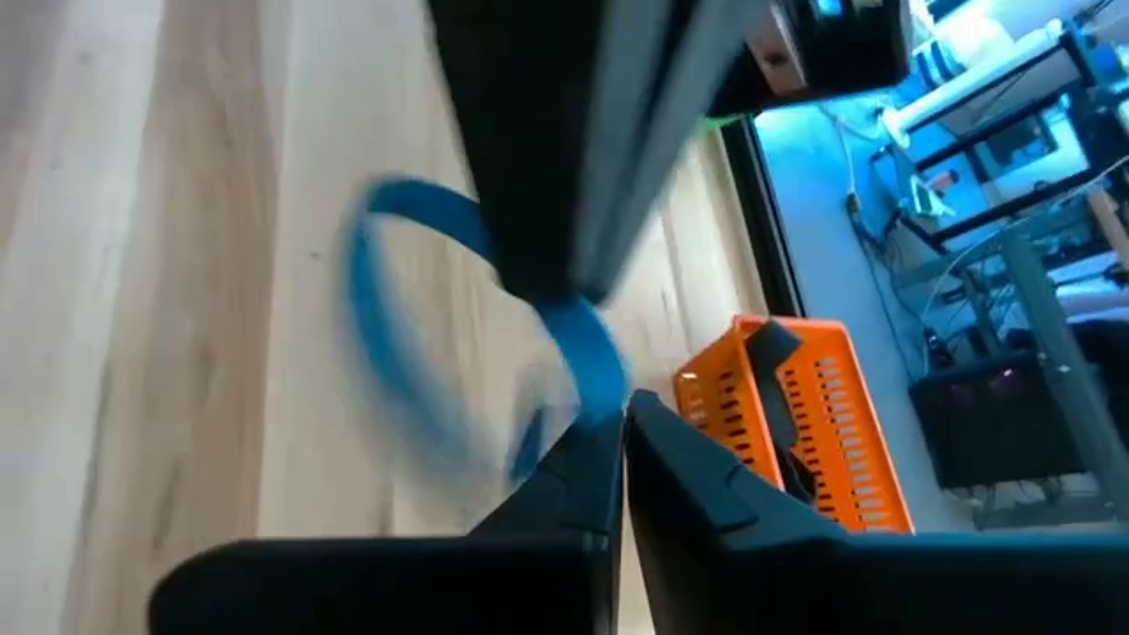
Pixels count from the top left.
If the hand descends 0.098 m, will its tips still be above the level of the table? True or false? true
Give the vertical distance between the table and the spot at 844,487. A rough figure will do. 0.03 m
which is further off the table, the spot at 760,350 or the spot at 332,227 the spot at 760,350
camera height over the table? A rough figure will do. 0.21 m
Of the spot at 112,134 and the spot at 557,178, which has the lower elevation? the spot at 112,134
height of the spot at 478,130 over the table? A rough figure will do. 0.16 m
